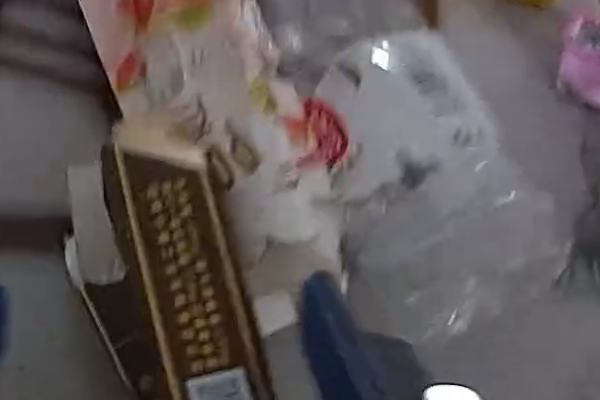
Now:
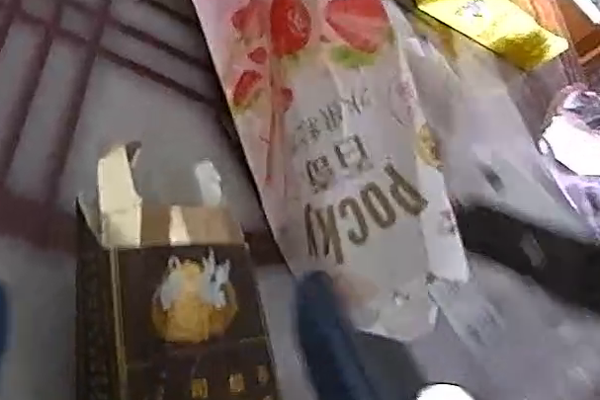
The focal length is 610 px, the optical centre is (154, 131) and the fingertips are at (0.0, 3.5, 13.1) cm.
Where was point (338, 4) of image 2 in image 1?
out of view
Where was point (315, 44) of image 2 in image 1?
[158, 12]
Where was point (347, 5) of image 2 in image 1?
out of view
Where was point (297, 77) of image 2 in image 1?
[149, 49]
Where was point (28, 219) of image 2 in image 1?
out of view
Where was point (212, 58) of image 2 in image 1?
[95, 47]
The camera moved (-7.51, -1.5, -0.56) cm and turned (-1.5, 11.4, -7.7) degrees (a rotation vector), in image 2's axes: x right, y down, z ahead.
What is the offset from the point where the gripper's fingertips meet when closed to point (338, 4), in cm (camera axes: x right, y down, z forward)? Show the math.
In image 1: out of view, so can't triangulate
Depth ≈ 17.1 cm
Right of the camera ≈ 5.4 cm
Down from the camera ≈ -3.7 cm
Offset = (right, down, depth) - fingertips = (5.4, -3.7, 17.1) - (0.0, 3.5, 13.1) = (5.4, -7.2, 4.0) cm
If I closed now, would that point be between the fingertips? no
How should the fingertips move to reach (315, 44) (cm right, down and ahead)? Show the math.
In image 1: (158, 12)
Lens distortion: small
Without the rotation = (158, 12) rotated by (1.5, -11.4, 7.7) degrees = (53, -13)
Parallax in x = 53 - 315 = -262 px
Pixels from centre = 53 - 154 = -101 px
Depth = (focal length × move right - pixels from centre × move ahead) / parallax = (610 × (-7.51) - (-101) × (-0.56)) / (-262) = (-4581.1 - 56.56) / (-262) = -4637.66 / (-262) = 17.7 cm
Right of the camera = (x - centre x) × depth / focal length = (315 - 154) × 17.7 / 610 = 4.7 cm
Down from the camera = (y - centre y) × depth / focal length = (44 - 131) × 17.7 / 610 = -2.5 cm
Offset = (right, down, depth) - fingertips = (4.7, -2.5, 17.7) - (0.0, 3.5, 13.1) = (4.7, -6.0, 4.6) cm
If I closed now, would that point be between the fingertips? no
